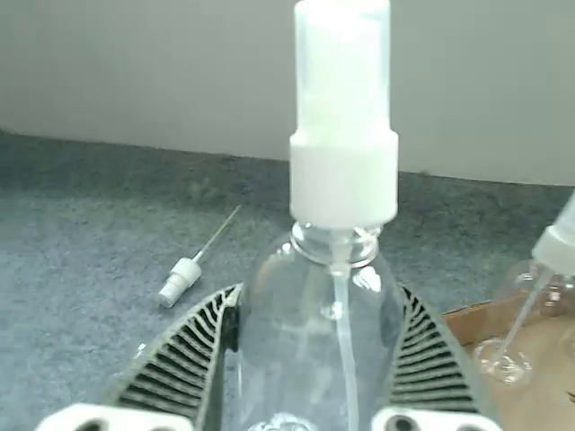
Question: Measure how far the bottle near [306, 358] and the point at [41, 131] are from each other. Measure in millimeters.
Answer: Approx. 651 mm

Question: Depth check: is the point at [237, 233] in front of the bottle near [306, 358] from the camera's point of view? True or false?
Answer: False

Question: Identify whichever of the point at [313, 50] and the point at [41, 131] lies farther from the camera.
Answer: The point at [41, 131]

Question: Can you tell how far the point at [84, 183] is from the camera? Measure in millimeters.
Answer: Approx. 498 mm

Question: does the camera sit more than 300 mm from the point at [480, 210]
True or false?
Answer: True

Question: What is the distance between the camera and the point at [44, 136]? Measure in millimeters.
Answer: Approx. 597 mm

